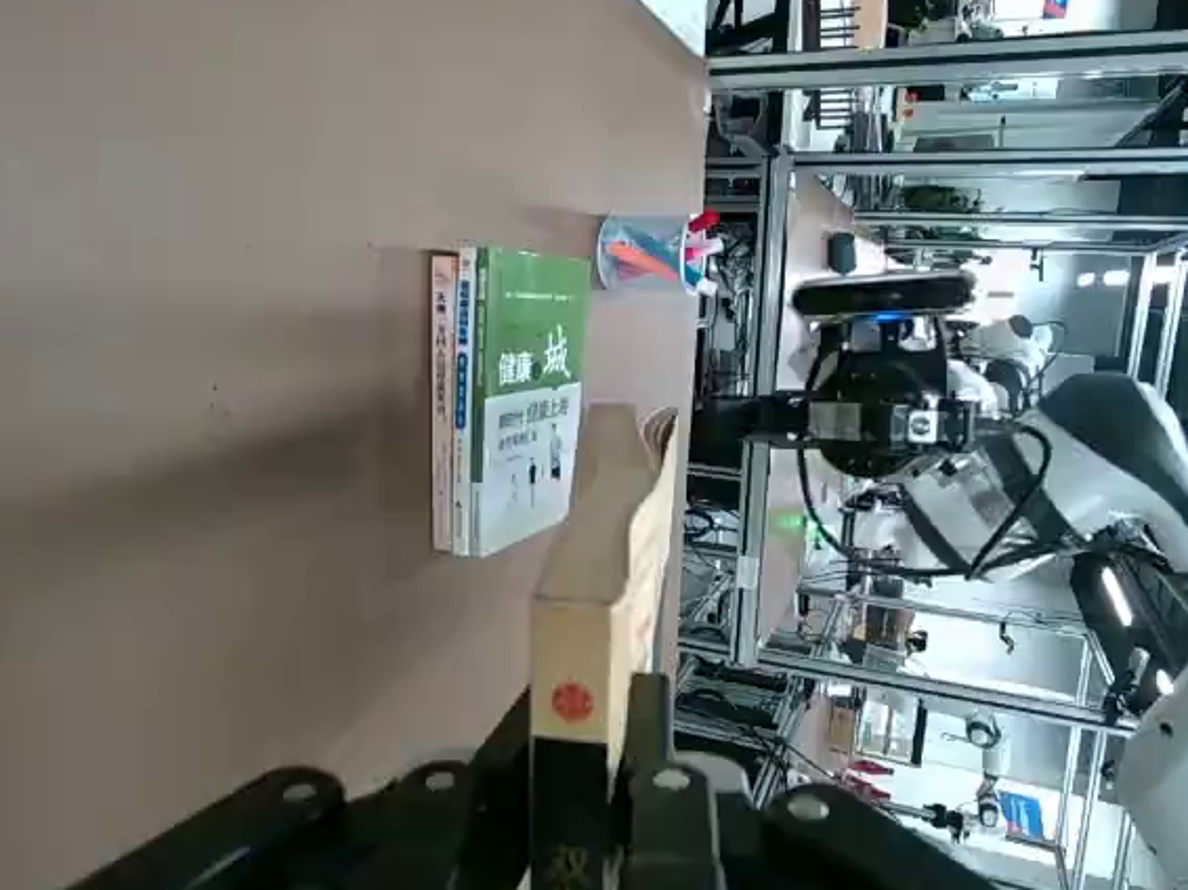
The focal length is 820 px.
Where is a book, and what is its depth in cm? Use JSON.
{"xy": [532, 305], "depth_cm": 66.3}
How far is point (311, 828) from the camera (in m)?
0.10
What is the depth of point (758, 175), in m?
1.82
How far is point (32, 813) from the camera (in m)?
0.36
